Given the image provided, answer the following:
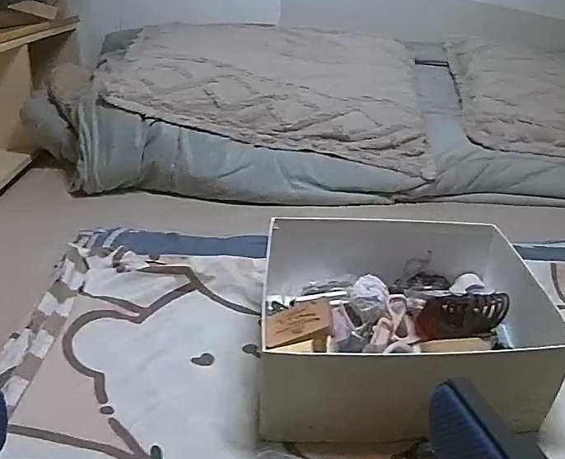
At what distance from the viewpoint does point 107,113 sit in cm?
91.8

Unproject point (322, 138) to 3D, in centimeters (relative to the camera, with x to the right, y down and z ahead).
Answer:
(8.2, -18.0, 100.1)

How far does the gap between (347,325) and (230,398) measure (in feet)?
0.49

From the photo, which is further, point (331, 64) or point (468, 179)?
point (331, 64)

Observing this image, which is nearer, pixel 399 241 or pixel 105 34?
pixel 399 241

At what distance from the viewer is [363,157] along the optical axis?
99.9 centimetres

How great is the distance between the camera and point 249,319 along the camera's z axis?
634 mm

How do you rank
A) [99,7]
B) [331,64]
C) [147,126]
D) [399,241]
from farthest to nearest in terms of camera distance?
[99,7] > [331,64] > [147,126] > [399,241]

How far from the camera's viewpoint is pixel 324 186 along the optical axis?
984 millimetres

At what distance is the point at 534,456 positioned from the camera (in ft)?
0.25

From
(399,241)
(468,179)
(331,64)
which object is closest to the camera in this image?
(399,241)

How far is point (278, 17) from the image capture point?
1289 mm

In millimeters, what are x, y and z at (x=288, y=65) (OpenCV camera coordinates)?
(20, -367, 1098)

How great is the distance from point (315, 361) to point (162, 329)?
26.1 cm

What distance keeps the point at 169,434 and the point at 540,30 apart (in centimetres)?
143.8

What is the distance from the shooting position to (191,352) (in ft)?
1.87

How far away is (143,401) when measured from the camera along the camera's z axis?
1.605 feet

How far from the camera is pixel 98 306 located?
60.6cm

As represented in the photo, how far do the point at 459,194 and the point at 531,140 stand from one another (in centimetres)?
22.4

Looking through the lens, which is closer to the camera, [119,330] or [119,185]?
[119,330]

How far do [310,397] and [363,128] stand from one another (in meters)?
0.69

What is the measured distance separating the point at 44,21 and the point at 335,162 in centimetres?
77.3

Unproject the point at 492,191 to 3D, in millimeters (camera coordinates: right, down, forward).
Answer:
(458, -82, 1028)
